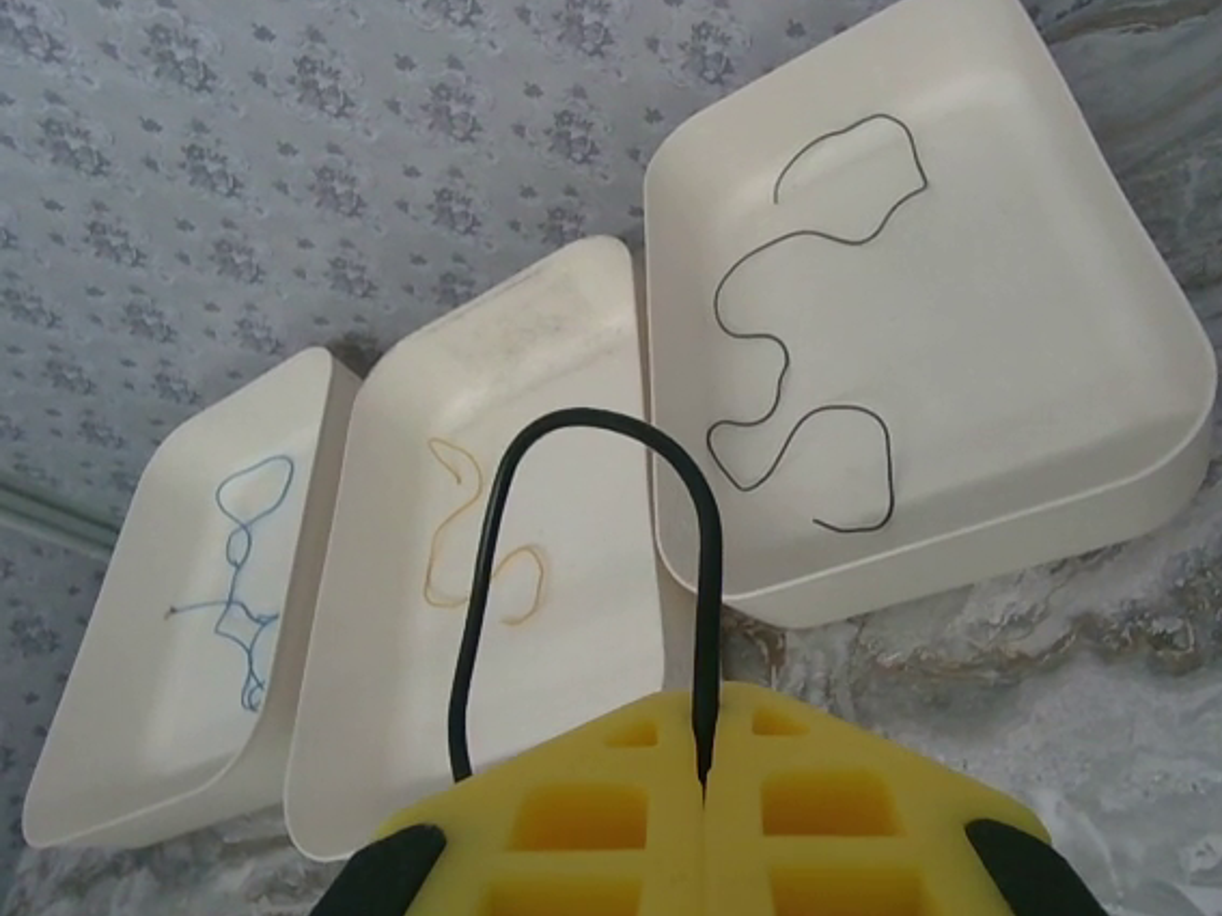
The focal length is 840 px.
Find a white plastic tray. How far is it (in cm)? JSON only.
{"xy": [1014, 324], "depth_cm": 45.6}
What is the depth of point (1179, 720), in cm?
33.1
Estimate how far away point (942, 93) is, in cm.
55.9
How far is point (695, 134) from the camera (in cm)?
58.3
